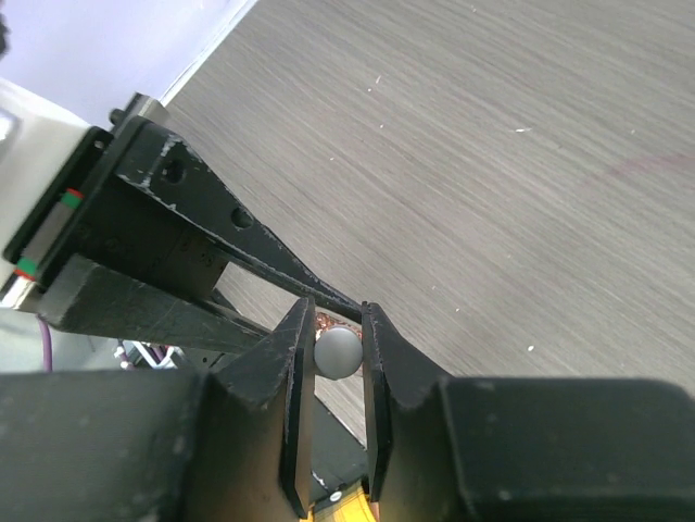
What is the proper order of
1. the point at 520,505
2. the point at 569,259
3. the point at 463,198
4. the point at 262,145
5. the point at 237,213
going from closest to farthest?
the point at 520,505 < the point at 237,213 < the point at 569,259 < the point at 463,198 < the point at 262,145

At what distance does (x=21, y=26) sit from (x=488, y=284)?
0.62 meters

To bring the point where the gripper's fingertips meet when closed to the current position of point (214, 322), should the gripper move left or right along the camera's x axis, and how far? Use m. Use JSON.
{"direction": "left", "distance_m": 0.048}

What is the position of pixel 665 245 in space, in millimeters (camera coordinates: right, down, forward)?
(310, -15, 412)

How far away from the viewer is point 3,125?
0.11 metres

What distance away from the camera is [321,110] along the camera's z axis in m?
0.55

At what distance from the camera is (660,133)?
0.44 m

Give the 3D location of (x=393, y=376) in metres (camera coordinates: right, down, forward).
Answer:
(0.008, 0.022, 0.080)

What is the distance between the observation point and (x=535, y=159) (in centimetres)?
46.4

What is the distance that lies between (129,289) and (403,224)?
377 mm

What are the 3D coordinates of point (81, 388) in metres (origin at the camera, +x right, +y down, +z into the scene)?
(-0.021, 0.010, 0.034)

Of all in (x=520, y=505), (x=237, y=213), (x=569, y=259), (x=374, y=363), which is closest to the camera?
(x=520, y=505)

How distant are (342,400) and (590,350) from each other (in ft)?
0.83

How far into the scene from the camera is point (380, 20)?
0.56m

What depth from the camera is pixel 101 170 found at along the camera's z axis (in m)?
0.13

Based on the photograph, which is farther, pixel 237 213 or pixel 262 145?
pixel 262 145

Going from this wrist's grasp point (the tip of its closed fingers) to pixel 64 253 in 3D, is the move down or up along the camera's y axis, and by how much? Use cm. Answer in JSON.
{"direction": "up", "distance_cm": 2.0}

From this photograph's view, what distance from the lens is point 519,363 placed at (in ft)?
1.38

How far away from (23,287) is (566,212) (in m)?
0.46

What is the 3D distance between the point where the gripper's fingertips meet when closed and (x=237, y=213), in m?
0.06

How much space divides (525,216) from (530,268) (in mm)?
56

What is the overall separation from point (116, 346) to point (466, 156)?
19.71 inches

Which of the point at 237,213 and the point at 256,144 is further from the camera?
the point at 256,144

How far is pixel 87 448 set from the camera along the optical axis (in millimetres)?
31

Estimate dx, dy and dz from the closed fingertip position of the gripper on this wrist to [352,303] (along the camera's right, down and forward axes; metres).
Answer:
(0.004, 0.002, 0.043)

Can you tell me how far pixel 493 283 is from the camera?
1.463 feet

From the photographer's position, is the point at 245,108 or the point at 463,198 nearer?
the point at 463,198
